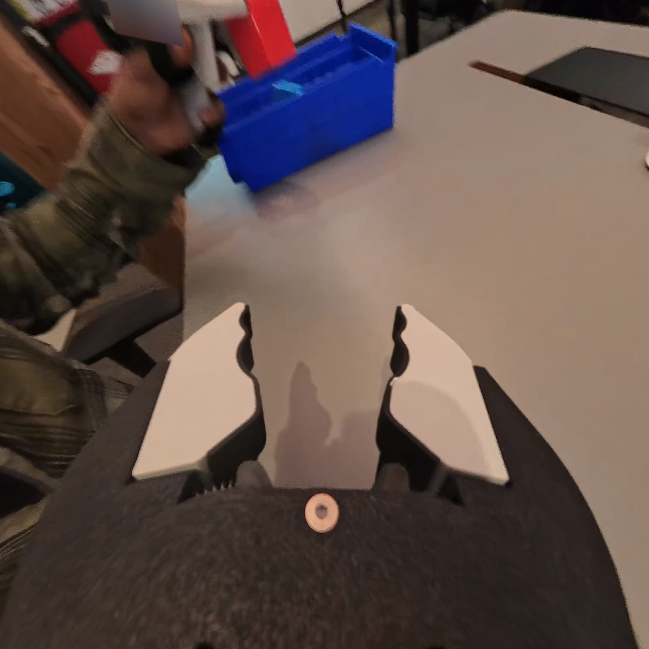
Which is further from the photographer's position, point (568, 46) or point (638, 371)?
point (568, 46)

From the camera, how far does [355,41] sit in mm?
493

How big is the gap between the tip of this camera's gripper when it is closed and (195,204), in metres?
0.514

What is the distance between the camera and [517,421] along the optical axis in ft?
0.234

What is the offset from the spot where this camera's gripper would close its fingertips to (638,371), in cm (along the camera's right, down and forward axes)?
(21.8, 4.2, 4.6)

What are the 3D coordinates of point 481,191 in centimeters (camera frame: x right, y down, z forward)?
(18.6, -15.8, 32.3)

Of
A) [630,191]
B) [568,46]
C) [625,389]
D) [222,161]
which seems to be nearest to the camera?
[625,389]

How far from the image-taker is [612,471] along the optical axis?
0.168 meters

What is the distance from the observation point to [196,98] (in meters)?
0.274

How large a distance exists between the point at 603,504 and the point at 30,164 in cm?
96.2

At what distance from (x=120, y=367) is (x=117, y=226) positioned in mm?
1217

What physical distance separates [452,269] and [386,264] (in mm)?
69

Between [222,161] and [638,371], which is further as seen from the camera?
[222,161]

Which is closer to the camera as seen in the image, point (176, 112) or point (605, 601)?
point (605, 601)

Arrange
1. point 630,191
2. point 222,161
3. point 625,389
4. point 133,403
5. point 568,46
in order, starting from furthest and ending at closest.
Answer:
point 222,161 > point 568,46 > point 630,191 > point 625,389 > point 133,403

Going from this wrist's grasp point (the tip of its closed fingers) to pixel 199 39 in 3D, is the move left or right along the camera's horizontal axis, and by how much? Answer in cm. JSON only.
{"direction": "left", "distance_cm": 9.7}

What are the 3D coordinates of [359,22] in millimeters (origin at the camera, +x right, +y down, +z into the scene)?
(444, -3836, 3458)

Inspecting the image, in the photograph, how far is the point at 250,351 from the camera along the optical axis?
0.329ft

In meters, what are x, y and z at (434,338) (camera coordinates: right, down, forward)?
(0.041, 0.005, 0.101)

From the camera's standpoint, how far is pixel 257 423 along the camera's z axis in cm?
7.1

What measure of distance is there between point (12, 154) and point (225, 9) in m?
0.658

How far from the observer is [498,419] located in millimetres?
72

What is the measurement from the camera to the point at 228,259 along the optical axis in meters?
0.403

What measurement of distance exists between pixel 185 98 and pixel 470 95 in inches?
17.06

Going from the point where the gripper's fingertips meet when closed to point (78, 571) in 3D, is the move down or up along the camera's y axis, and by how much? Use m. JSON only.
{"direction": "down", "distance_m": 0.050}

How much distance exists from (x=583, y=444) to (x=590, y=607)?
0.190 meters

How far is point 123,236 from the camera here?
1.120 feet
